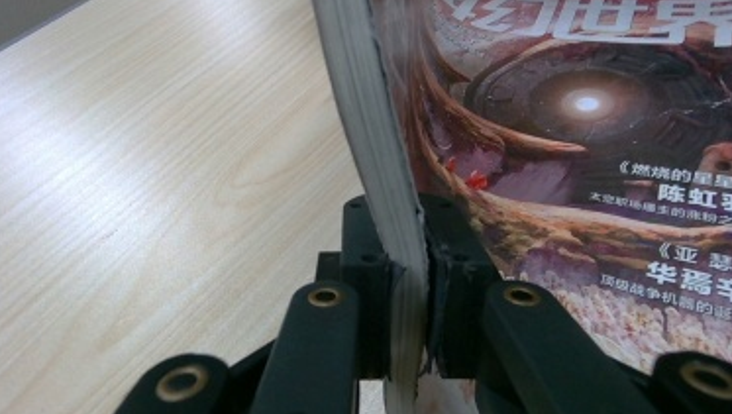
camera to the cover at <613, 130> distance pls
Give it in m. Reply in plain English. The cover at <613, 130> appears at a camera distance of 0.172 meters.
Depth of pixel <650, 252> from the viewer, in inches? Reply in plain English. From the viewpoint of this photo, pixel <650, 252> is 5.1 inches away.
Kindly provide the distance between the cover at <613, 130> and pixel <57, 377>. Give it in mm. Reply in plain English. The Euclidean distance from the cover at <613, 130> to pixel <57, 377> measures 239 millimeters.
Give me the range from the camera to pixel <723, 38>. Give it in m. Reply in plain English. Pixel <723, 38> appears at a camera distance of 0.188 meters.
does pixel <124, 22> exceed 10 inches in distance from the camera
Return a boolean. True
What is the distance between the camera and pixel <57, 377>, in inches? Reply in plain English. The range from the camera to pixel <57, 377> is 6.4 inches.
